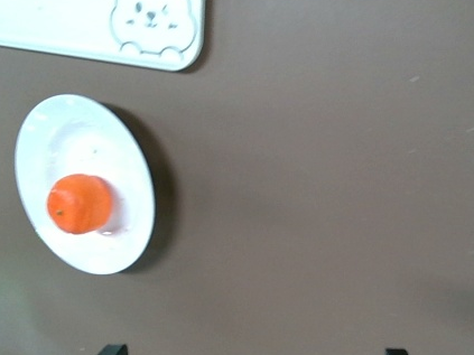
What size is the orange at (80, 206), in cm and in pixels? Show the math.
Actual span ~ 7.2 cm
Edges: (80, 174), (80, 233)
Apparent span = 233 - 174 = 59 px
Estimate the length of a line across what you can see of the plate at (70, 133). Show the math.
Actual span ~ 22.5 cm
Edges: (55, 97), (114, 272)
Apparent span = sqrt((114 - 55)**2 + (272 - 97)**2) = 185 px
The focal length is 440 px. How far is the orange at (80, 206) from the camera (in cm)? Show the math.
Depth = focal length * actual span / apparent span = 440 * 7.2 / 59 = 53.7 cm
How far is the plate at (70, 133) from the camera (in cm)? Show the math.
Depth = focal length * actual span / apparent span = 440 * 22.5 / 185 = 53.5 cm
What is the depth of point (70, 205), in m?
0.51
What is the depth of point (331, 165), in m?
0.43
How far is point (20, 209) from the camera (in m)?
0.64
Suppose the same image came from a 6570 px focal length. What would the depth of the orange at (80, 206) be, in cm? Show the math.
Depth = focal length * actual span / apparent span = 6570 * 7.2 / 59 = 801.8 cm
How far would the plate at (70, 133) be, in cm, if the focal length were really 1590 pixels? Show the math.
Depth = focal length * actual span / apparent span = 1590 * 22.5 / 185 = 193.4 cm
